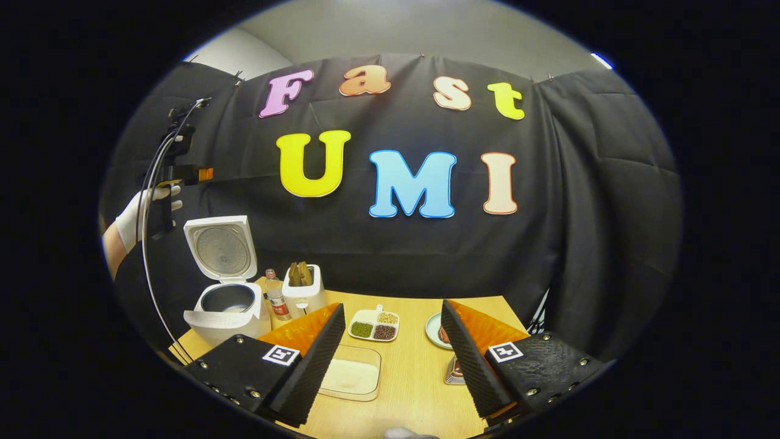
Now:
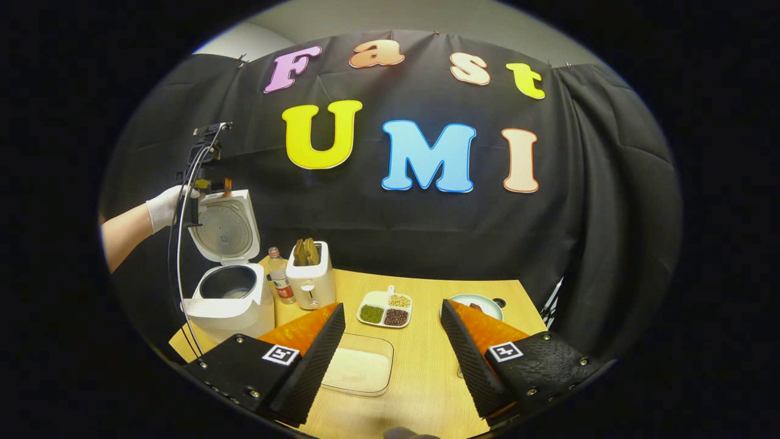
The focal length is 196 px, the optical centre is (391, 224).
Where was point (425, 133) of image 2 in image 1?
[408, 162]
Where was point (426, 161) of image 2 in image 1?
[409, 190]
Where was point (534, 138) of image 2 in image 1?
[512, 160]
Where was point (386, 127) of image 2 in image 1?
[373, 157]
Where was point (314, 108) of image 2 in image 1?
[306, 137]
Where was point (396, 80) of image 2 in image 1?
[382, 108]
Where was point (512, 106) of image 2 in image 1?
[492, 129]
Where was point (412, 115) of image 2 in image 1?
[397, 144]
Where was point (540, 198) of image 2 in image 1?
[519, 218]
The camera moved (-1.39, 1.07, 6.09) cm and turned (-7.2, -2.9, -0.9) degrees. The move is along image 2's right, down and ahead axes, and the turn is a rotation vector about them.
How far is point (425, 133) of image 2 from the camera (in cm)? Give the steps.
Match in image 1: (408, 162)
Lens distortion: too large to triangulate
Depth ~ 65.5 cm
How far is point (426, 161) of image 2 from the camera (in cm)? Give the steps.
Match in image 1: (409, 190)
Lens distortion: too large to triangulate
Depth ~ 69.0 cm
